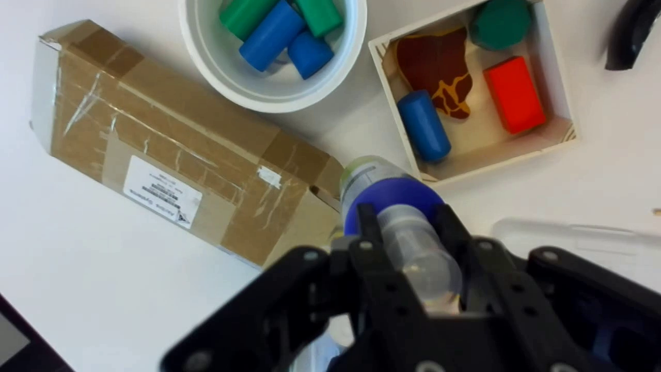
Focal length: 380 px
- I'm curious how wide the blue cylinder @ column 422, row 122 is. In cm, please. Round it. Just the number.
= 3
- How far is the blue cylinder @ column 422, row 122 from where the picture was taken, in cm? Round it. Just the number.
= 34
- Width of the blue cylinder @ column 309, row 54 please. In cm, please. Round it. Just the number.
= 3
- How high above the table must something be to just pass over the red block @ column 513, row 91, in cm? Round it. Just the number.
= 2
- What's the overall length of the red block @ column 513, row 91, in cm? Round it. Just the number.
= 6
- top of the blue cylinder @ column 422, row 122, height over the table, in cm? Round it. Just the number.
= 3
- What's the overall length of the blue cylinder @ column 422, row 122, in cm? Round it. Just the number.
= 7
